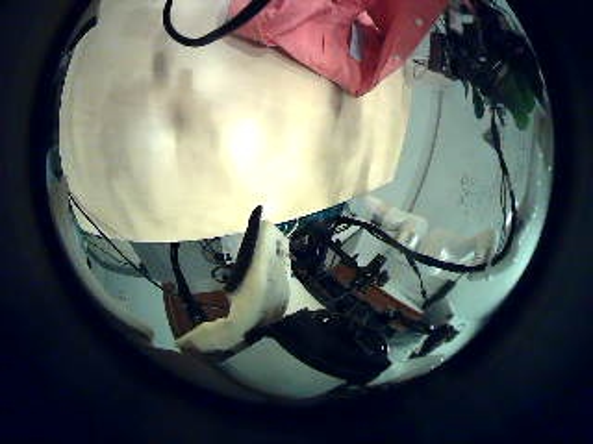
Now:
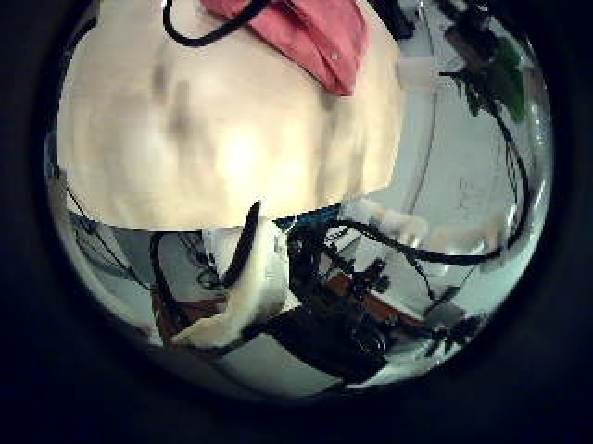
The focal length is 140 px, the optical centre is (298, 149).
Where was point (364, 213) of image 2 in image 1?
[366, 210]
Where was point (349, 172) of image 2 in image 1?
[353, 172]
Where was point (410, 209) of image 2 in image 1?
[410, 208]
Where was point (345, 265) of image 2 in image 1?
[349, 259]
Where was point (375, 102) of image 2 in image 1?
[382, 102]
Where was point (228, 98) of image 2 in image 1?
[236, 105]
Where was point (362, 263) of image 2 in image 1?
[364, 257]
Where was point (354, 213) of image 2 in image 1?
[357, 210]
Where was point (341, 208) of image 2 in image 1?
[345, 205]
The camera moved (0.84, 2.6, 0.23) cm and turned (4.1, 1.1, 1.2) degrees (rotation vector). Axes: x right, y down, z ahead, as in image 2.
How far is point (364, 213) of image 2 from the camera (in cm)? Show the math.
Same point in image 1: (366, 210)
Lens distortion: too large to triangulate
Depth by eye ≈ 44.9 cm
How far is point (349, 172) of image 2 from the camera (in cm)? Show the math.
Same point in image 1: (353, 172)
Lens distortion: small
Corrected for the turn = (353, 172) rotated by (-4.1, -1.1, -1.2) degrees = (351, 181)
Disparity in y = 181 - 172 = 9 px, too small to triangulate
Depth by eye ≈ 41.5 cm
